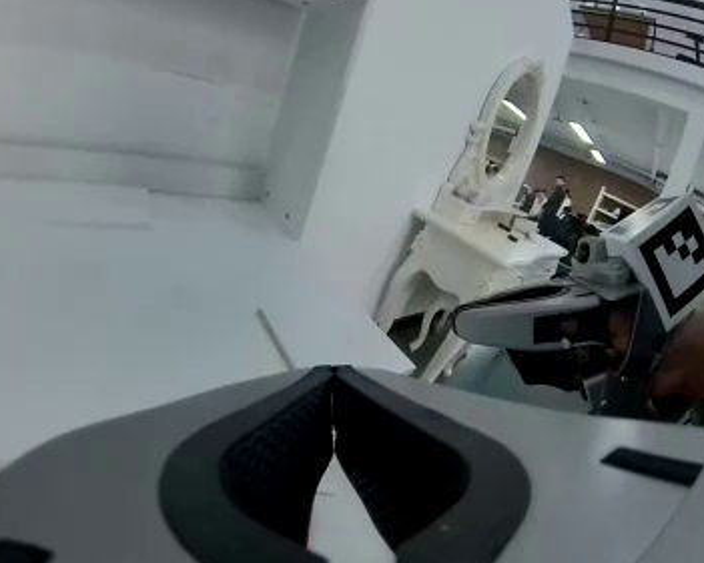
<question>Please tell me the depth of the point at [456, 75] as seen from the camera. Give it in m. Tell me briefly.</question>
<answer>The point at [456, 75] lies at roughly 0.94 meters from the camera.</answer>
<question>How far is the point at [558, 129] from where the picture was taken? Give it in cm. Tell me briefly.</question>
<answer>The camera is separated from the point at [558, 129] by 418 centimeters.</answer>
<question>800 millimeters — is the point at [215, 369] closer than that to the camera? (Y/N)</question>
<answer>Y</answer>
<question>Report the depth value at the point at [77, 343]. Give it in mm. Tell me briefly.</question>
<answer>From where the picture was taken, the point at [77, 343] is about 254 millimeters away.</answer>
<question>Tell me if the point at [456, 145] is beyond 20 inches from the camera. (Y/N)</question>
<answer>Y</answer>
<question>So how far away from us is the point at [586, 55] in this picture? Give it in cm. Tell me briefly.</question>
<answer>From the lens, the point at [586, 55] is about 257 centimeters away.</answer>
